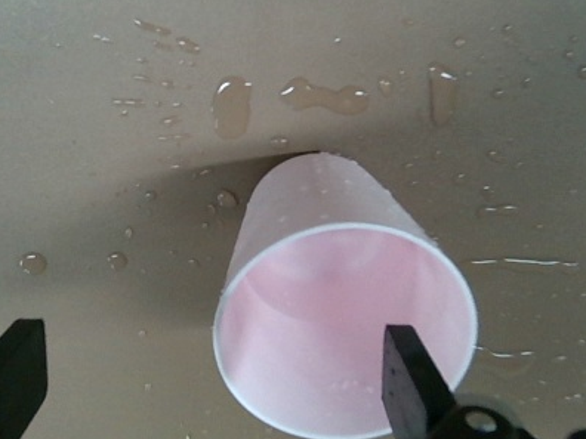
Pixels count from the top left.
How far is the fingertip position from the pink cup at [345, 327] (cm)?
6.9
